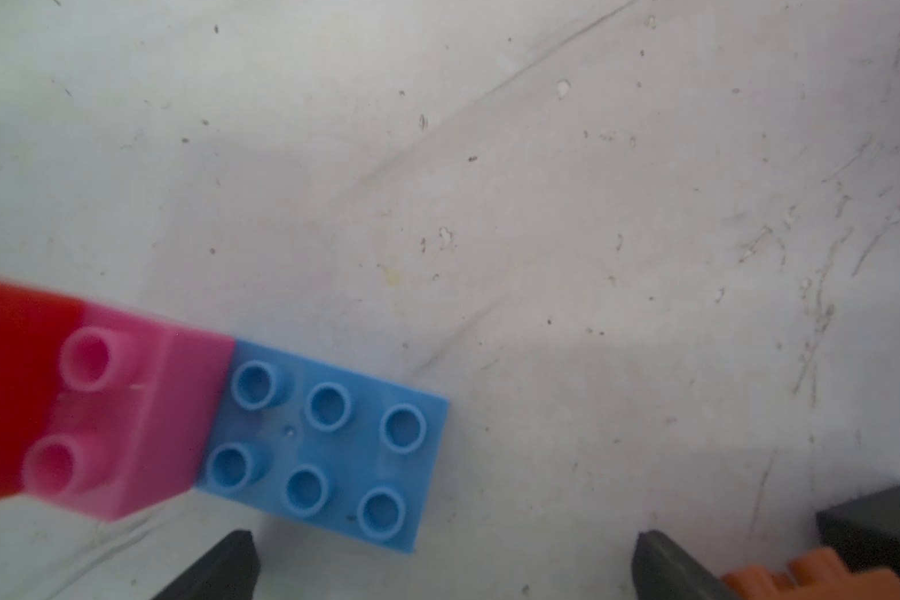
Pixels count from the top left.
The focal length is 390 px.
[request] Measured horizontally, which side edge of the photo is a shorter distance from the pink brick at (117, 456): left or right?
[reply] left
[request] Listing them right to left as the camera sees them, which should I name first, the blue brick at (330, 465) or the pink brick at (117, 456)?
[reply] the blue brick
